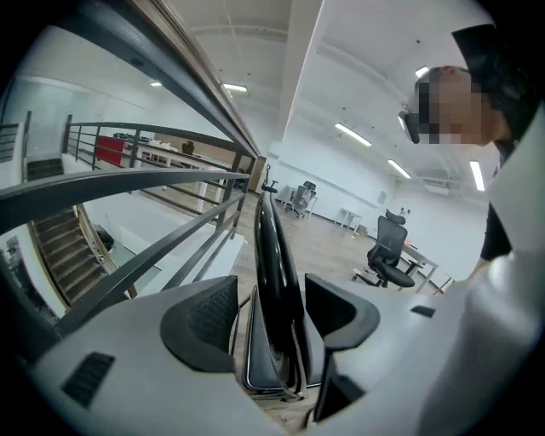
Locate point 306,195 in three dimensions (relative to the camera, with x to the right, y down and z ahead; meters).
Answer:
(0.913, -0.507, 3.314)

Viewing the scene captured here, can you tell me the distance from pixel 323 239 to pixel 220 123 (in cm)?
282.7

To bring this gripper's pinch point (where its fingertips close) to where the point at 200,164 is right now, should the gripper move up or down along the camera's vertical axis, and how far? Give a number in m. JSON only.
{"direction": "up", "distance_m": 0.602}

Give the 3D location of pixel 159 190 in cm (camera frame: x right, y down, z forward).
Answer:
(-215.2, -46.2, 196.6)

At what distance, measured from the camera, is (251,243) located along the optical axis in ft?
5.196

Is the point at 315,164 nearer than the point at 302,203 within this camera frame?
No

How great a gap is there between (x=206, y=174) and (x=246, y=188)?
32.55 inches

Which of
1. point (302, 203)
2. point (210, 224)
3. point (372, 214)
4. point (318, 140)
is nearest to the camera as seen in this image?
point (210, 224)

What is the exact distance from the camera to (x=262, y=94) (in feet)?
9.891

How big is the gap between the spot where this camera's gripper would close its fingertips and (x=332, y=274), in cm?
177.3

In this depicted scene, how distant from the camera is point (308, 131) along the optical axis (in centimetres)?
408.2

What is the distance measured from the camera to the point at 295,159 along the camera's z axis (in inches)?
175.09

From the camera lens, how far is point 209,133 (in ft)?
13.467

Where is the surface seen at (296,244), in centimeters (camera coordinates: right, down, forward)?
(39.0, 48.9, 201.3)

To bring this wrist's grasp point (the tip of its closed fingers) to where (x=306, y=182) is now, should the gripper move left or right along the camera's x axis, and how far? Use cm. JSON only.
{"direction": "right", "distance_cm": 87.8}

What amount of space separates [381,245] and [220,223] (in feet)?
5.484

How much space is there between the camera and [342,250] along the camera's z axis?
245.4 cm

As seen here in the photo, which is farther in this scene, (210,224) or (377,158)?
(377,158)

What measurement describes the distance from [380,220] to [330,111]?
3.449m

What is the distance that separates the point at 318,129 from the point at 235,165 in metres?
4.436

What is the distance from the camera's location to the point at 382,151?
11.342 ft

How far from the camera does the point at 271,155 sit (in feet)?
14.109

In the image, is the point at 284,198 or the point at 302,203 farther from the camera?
the point at 284,198

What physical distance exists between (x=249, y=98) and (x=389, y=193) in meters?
6.828

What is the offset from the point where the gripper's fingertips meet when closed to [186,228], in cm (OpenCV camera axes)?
(-27.7, -0.9, 24.5)

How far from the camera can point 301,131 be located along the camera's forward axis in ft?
13.433

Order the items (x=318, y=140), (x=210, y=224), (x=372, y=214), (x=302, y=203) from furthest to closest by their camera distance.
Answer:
(x=372, y=214), (x=318, y=140), (x=302, y=203), (x=210, y=224)
